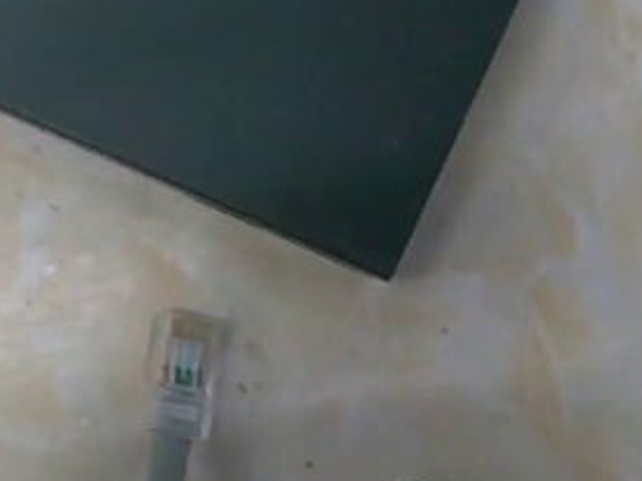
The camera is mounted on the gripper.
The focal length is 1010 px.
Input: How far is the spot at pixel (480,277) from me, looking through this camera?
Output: 18.5 cm
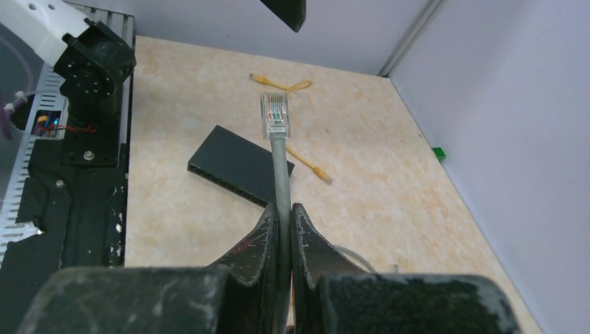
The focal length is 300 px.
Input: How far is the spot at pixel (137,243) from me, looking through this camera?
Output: 40.0 cm
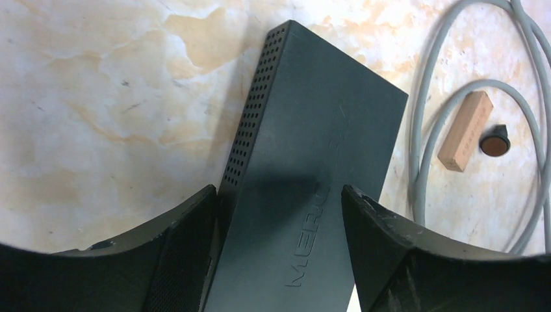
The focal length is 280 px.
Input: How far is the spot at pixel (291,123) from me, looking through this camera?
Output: 14.5 cm
